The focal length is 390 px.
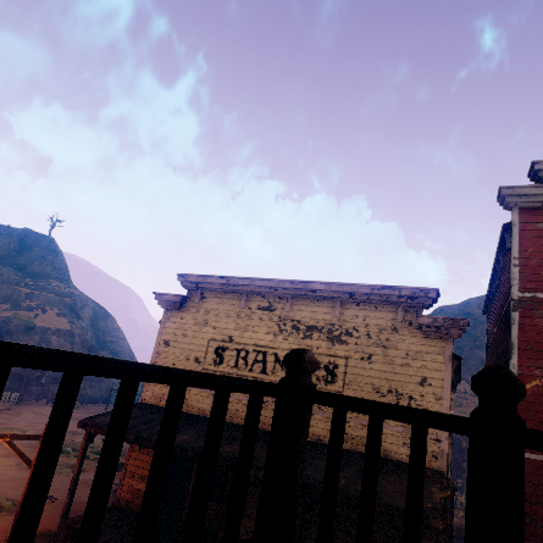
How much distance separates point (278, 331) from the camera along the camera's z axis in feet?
41.6

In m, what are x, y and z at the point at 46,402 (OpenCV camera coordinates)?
(-19.66, 11.58, 36.13)

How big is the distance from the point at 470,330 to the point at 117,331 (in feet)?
178

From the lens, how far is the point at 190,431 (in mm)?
11487

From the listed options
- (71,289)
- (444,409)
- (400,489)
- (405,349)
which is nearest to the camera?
(400,489)

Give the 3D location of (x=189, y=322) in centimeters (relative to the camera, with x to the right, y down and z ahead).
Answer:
(-288, 186, 1431)

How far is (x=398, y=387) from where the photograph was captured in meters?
10.6

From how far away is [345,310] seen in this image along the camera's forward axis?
470 inches

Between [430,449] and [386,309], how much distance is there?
3888mm

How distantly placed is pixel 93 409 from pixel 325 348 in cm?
3407

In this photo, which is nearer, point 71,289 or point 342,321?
point 342,321

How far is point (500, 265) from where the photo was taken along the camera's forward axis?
12.6m

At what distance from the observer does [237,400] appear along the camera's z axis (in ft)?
41.2

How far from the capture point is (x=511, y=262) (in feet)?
34.0

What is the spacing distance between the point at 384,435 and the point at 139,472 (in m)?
8.25

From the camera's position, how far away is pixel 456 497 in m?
24.2

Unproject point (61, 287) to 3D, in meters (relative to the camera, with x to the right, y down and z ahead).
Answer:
(-29.56, 2.32, 58.01)

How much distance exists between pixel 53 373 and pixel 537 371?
40.5 m

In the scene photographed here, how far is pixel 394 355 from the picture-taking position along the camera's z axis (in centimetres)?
1088

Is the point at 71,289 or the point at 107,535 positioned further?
the point at 71,289

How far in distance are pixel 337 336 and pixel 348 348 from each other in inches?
20.1

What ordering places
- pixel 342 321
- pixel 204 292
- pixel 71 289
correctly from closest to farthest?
pixel 342 321 < pixel 204 292 < pixel 71 289

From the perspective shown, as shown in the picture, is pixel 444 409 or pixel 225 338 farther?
pixel 225 338
